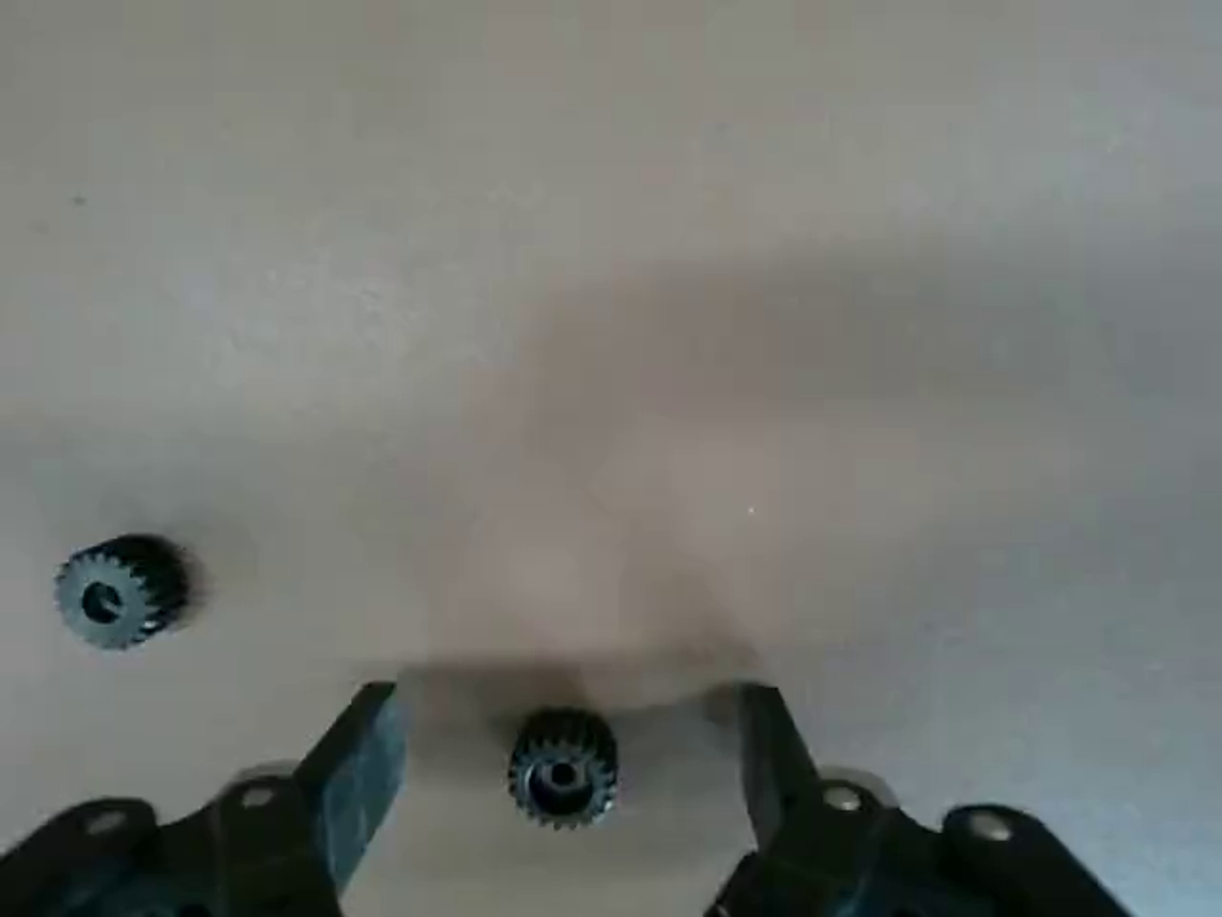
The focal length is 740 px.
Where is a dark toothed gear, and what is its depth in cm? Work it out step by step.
Location: (562, 763)
Opposite edges: (563, 709), (563, 826)
Apparent size = 826 - 709 = 117 px
True size ~ 2.2 cm
Depth = focal length * true size / apparent size = 740 * 2.2 / 117 = 13.9 cm
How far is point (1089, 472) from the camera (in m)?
0.137
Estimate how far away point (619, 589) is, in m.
0.148
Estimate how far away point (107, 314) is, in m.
0.144
